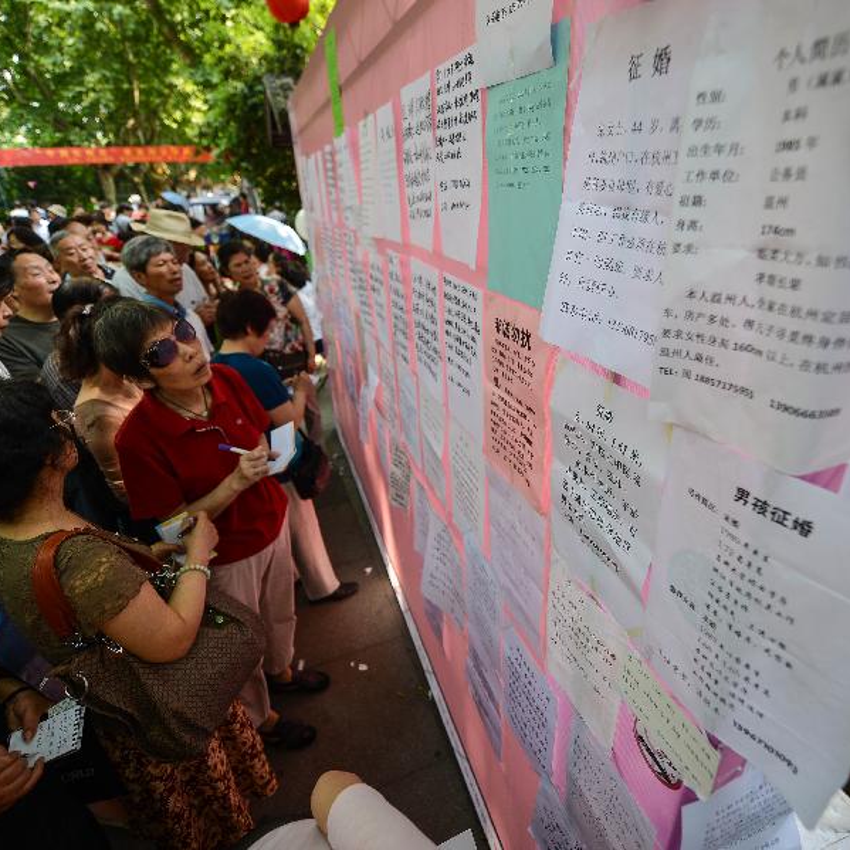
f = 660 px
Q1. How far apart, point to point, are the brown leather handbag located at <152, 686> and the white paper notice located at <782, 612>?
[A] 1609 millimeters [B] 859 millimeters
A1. B

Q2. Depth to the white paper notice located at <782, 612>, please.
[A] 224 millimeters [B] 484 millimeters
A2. B

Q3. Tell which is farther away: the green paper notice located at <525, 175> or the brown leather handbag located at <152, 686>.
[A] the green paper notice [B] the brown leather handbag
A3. B

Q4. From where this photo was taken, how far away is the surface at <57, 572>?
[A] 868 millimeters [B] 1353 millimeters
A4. A

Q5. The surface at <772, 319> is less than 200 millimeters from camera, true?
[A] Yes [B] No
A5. B

